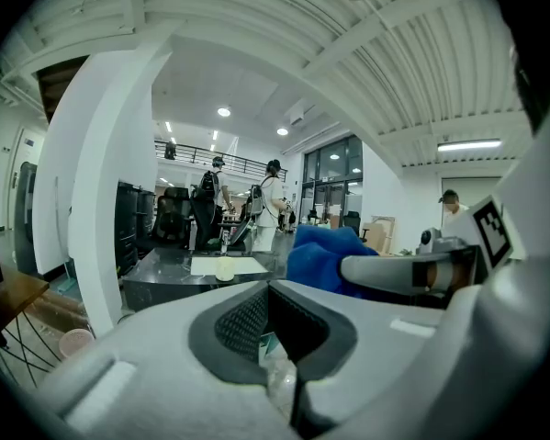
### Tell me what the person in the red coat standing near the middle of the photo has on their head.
The person near the middle is wearing a dark cap, but their clothing is pale rather than a red coat.

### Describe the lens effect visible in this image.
Wide fisheye distortion with dark corners

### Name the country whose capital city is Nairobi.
Nairobi is the capital of Kenya.

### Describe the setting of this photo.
It is a large indoor workspace with white walls, office chairs, tall windows and a corrugated ceiling.

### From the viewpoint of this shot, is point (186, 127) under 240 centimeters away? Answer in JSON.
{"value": false}

